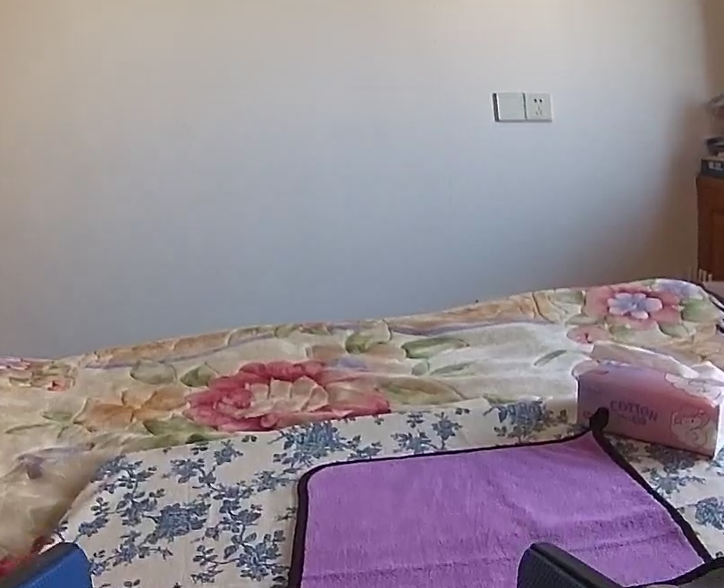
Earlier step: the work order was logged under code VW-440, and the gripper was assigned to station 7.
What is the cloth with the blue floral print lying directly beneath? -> It is lying beneath the purple cloth.
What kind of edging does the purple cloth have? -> The purple cloth has a dark border around its edge.
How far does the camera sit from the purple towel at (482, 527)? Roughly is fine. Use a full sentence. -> The camera sees the purple towel at (482, 527) at a depth of 0.46m.
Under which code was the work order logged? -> VW-440
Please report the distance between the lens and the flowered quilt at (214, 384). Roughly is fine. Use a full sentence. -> The flowered quilt at (214, 384) lies at roughly 0.92m from the camera.
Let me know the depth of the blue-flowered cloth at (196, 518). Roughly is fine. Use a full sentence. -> The z-distance from the camera to the blue-flowered cloth at (196, 518) is 0.52m.
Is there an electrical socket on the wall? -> Yes, there is.
